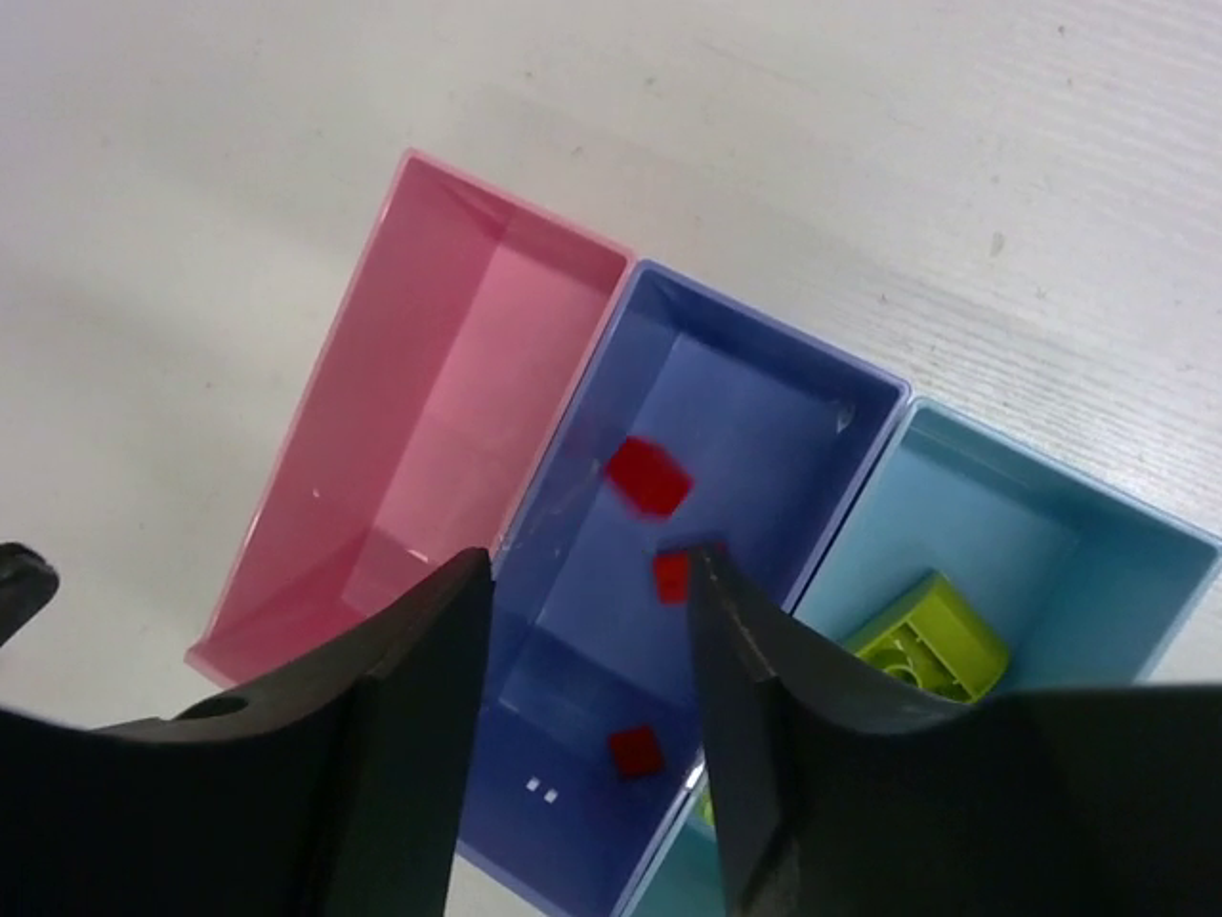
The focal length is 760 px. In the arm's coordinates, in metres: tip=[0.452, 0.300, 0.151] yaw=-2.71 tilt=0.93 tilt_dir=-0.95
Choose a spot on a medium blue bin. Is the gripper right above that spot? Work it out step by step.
Medium blue bin: pixel (778, 421)
Going straight down, the gripper lands at: (679, 530)
Offset right in the picture ≈ 0.034 m
Offset up in the picture ≈ 0.036 m
Picture right, in the arm's axes = (cos(yaw), sin(yaw)) = (cos(-2.71), sin(-2.71)) = (-0.908, -0.418)
Picture up, in the arm's axes = (-sin(yaw), cos(yaw)) = (0.418, -0.908)
Move = offset right × picture right + offset up × picture up = 0.034 × (-0.908, -0.418) + 0.036 × (0.418, -0.908) = (-0.016, -0.047) m
New position = tip + move = (0.452, 0.300) + (-0.016, -0.047) = (0.436, 0.253) m
Distance to move = √((-0.016)² + (-0.047)²) = 0.050 m
Lined up (within 0.02 m)? 0.050 ≥ 0.02, so no
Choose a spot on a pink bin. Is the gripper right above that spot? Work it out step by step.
Pink bin: pixel (482, 297)
Going straight down, the gripper lands at: (679, 530)
Offset right in the picture ≈ -0.069 m
Offset up in the picture ≈ 0.084 m
Picture right, in the arm's axes = (cos(yaw), sin(yaw)) = (cos(-2.71), sin(-2.71)) = (-0.908, -0.418)
Picture up, in the arm's axes = (-sin(yaw), cos(yaw)) = (0.418, -0.908)
Move = offset right × picture right + offset up × picture up = -0.069 × (-0.908, -0.418) + 0.084 × (0.418, -0.908) = (0.098, -0.047) m
New position = tip + move = (0.452, 0.300) + (0.098, -0.047) = (0.550, 0.253) m
Distance to move = √(0.098² + (-0.047)²) = 0.109 m
Lined up (within 0.02 m)? 0.109 ≥ 0.02, so no
